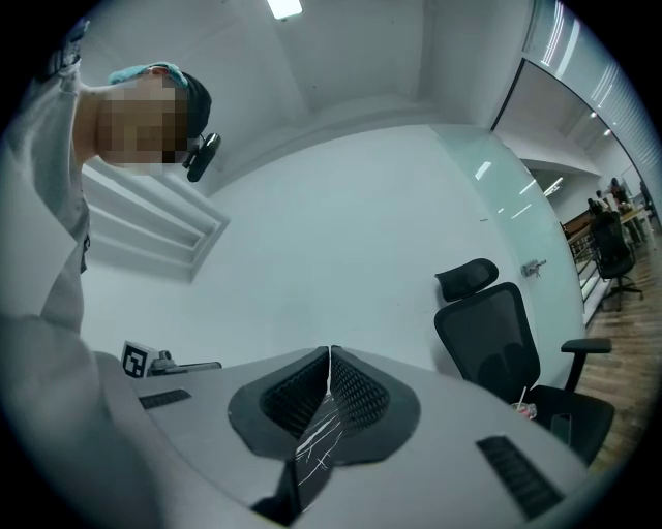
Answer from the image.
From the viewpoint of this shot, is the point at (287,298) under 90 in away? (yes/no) Yes
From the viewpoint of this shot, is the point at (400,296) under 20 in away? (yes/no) No
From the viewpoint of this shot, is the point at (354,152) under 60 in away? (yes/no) Yes
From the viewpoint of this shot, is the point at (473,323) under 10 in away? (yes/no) No
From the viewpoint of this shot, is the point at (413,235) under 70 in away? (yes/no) Yes
